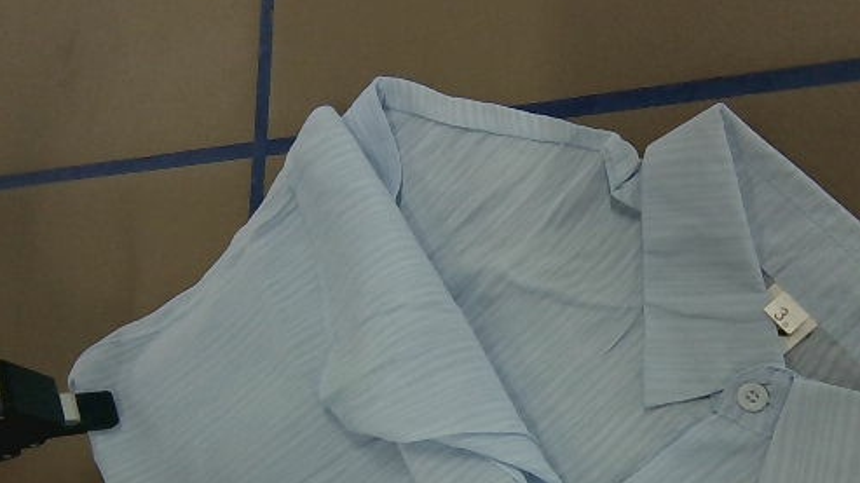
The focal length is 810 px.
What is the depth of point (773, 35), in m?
0.359
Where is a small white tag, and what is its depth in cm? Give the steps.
Pixel: (787, 312)
Endpoints: (771, 300), (802, 338)
Apparent size = √((802 − 771)² + (338 − 300)²) = 49 px
Physical size ≈ 2.0 cm
Distance = focal length × physical size ÷ apparent size = 810 × 2.0 ÷ 49 = 33.1 cm
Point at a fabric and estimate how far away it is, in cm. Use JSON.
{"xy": [480, 476], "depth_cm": 38.1}
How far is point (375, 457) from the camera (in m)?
0.415
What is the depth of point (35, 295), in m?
0.540
